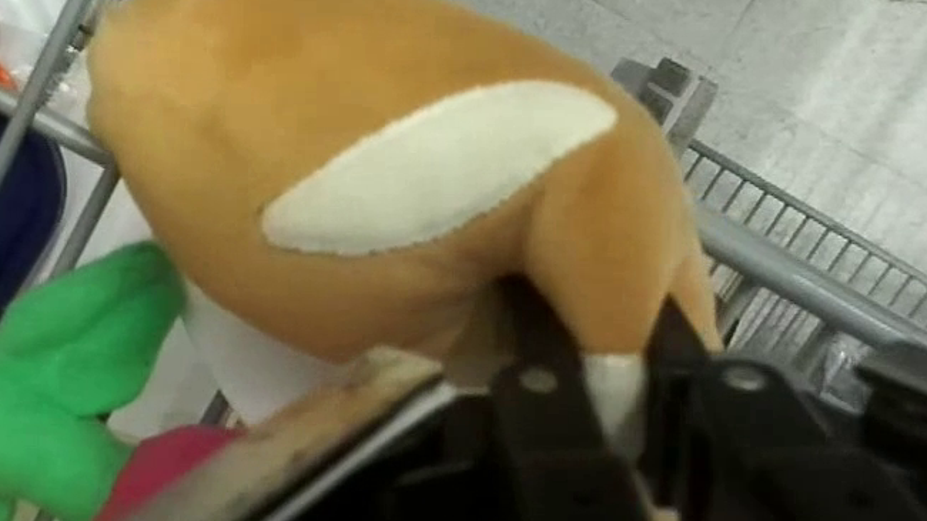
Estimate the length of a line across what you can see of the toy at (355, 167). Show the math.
True span ≈ 10.4 cm
Edge pixels: (90, 49), (713, 326)
Span in pixels = √((713 - 90)² + (326 - 49)²) = 682 px
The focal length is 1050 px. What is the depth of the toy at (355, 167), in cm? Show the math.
Distance = focal length × true span / span in pixels = 1050 × 10.4 / 682 = 16.0 cm
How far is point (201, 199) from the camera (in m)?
0.155
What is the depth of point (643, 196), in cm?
15.0
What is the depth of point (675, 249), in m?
0.152
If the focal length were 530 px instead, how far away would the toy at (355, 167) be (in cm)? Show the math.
Distance = focal length × true span / span in pixels = 530 × 10.4 / 682 = 8.1 cm
